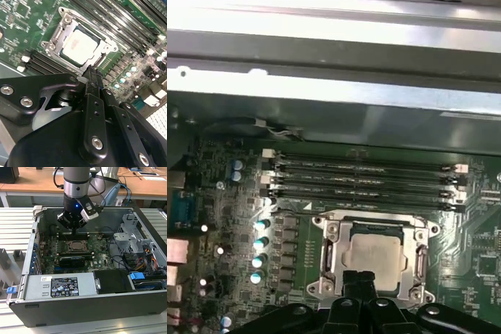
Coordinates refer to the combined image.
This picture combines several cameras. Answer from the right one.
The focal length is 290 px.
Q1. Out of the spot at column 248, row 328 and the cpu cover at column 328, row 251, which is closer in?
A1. spot at column 248, row 328

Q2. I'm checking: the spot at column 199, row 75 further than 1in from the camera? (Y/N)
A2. Y

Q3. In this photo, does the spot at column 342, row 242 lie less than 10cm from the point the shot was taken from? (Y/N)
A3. N

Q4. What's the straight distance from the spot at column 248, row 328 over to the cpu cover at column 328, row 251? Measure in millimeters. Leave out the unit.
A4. 135

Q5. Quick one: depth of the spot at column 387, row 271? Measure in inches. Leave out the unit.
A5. 8.7

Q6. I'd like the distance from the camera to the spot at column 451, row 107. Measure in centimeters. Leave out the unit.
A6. 8.6

